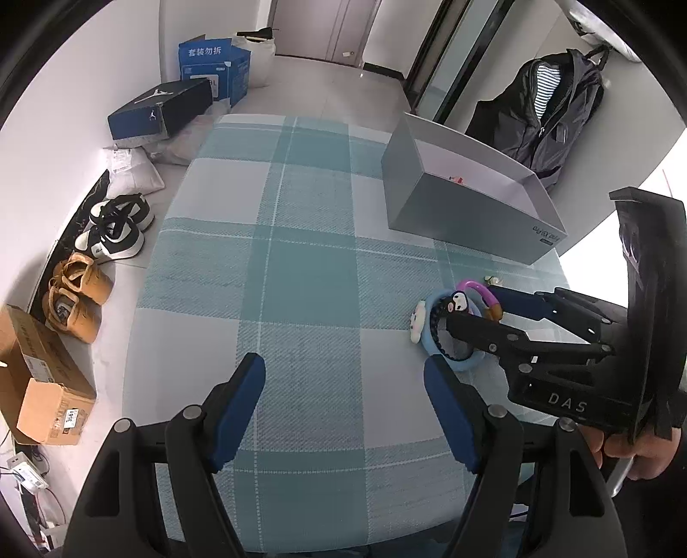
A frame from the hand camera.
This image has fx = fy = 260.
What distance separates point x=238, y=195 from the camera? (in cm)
18.7 cm
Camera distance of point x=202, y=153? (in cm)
19.9 cm
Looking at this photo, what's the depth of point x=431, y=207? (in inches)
7.2 in
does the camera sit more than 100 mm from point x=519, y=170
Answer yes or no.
Yes
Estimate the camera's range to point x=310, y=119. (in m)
0.258 m
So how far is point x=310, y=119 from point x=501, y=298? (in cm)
27.3 cm
